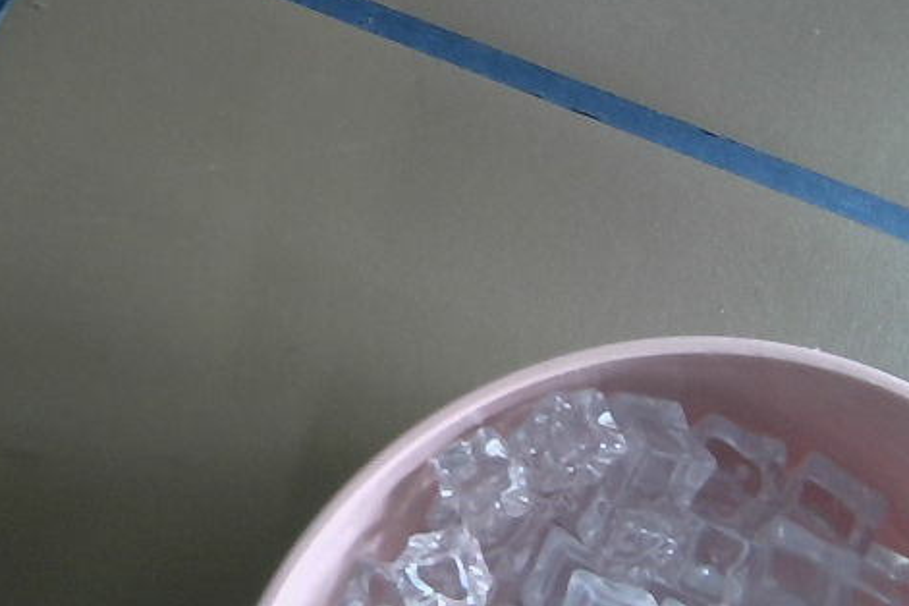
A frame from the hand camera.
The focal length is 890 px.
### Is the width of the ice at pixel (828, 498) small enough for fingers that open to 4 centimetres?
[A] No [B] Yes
[B] Yes

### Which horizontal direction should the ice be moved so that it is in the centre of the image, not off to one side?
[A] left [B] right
[A] left

